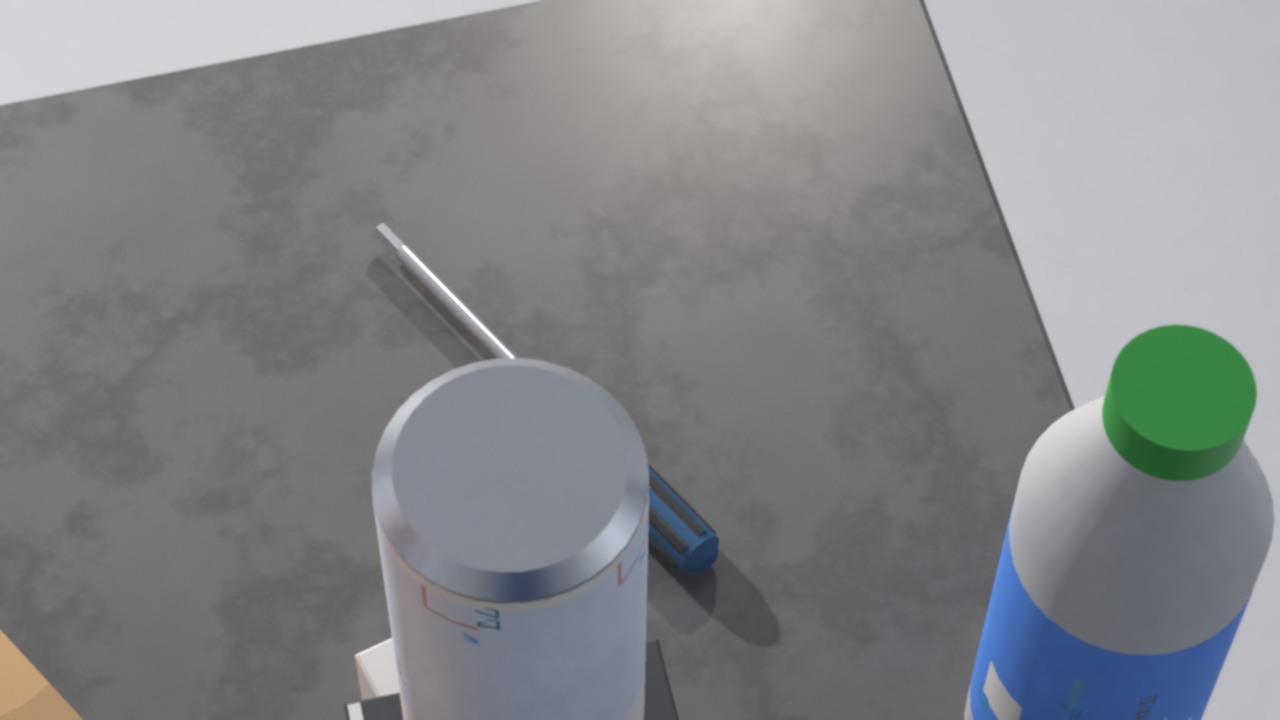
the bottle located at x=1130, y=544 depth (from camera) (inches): 25.6
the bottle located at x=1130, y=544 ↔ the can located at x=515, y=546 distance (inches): 5.8
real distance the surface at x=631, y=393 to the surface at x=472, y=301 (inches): 2.1
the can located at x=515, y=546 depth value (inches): 22.6
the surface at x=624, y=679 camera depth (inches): 24.8
